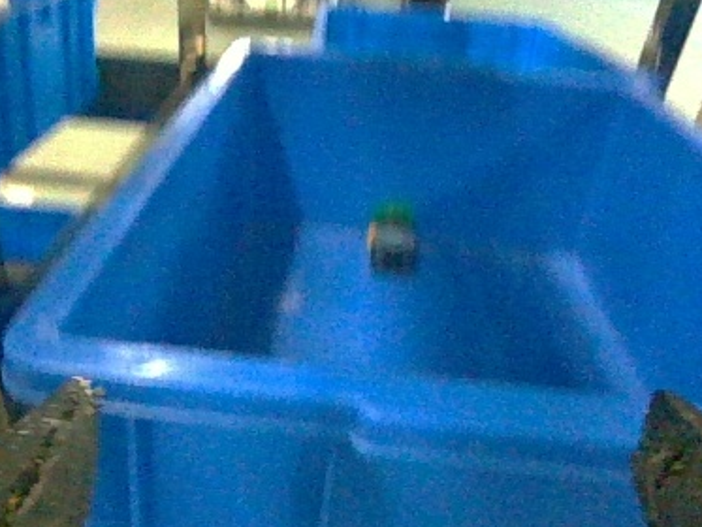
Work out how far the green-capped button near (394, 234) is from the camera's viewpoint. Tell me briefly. Roughly 66.3 cm from the viewpoint.
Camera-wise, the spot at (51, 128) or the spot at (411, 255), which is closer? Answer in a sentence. The spot at (411, 255) is nearer the lens.
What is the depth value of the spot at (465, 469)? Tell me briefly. Roughly 24.6 cm from the viewpoint.
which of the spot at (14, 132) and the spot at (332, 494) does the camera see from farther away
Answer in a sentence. I think the spot at (14, 132).
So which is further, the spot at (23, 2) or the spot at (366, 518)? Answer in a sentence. The more distant is the spot at (23, 2).
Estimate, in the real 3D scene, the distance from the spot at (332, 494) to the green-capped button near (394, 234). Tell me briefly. Approximately 42.2 cm.
